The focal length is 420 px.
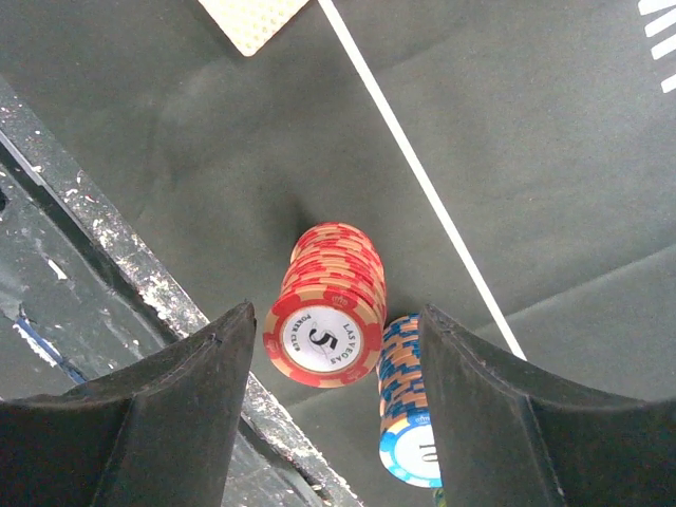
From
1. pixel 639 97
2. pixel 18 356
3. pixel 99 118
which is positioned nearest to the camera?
pixel 639 97

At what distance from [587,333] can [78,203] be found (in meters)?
0.27

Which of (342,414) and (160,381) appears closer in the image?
(160,381)

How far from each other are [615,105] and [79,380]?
309 millimetres

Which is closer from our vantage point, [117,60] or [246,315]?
[246,315]

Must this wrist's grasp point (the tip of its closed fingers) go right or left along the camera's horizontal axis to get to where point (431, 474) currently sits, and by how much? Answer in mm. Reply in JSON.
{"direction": "right", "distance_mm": 37}

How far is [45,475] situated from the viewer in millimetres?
48

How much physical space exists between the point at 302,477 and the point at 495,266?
0.655 feet

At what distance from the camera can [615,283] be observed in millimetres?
192

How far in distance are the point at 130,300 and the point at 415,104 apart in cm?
17.9

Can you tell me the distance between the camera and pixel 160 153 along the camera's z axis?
183 mm

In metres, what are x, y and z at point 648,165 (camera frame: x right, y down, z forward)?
(0.127, -0.038, 0.168)

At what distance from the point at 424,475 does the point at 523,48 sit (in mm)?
167

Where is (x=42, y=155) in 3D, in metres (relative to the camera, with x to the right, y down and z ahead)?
(-0.144, -0.050, 0.200)

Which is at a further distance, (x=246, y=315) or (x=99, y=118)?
(x=99, y=118)

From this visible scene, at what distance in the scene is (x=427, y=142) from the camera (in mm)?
172

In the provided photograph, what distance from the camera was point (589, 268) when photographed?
0.19 meters

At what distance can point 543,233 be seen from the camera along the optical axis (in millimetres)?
184

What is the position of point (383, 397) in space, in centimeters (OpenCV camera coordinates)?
(1.9, 5.8, 17.2)

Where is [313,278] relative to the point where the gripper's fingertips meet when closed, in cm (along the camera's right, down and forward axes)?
(-0.7, -1.3, -0.9)

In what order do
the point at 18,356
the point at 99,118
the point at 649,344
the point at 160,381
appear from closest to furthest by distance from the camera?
the point at 160,381 < the point at 99,118 < the point at 649,344 < the point at 18,356

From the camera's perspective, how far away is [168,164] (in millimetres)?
185

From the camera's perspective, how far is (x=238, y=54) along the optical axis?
163mm

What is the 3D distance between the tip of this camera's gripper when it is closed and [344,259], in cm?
2.0

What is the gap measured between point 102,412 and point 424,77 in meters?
0.15

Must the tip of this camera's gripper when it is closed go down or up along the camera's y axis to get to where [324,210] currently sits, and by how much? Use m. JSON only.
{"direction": "up", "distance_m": 0.041}

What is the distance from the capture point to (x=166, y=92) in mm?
172
